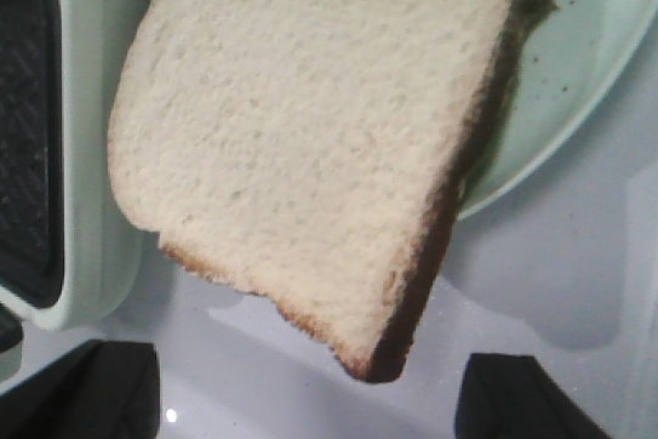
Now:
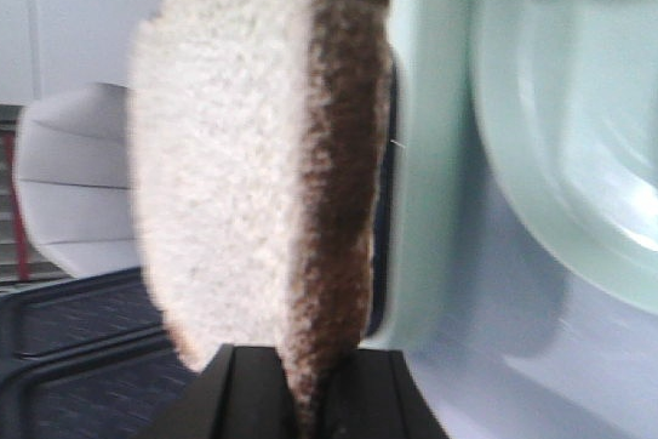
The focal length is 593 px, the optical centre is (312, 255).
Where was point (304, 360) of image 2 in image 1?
moved
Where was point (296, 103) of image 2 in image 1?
moved
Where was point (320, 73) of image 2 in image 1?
moved
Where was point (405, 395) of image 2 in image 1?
on the gripper
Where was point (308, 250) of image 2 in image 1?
moved
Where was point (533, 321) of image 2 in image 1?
hidden
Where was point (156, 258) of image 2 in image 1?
moved
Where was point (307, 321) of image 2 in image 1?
moved
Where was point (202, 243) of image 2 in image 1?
moved
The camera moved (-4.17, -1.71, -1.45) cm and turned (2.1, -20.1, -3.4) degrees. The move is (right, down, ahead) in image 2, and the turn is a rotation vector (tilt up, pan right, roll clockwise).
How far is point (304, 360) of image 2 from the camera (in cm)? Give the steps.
In image 1: it moved, so can't triangulate
Depth ≈ 10.4 cm
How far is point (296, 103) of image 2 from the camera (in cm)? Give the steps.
In image 1: it moved, so can't triangulate
Depth ≈ 9.8 cm
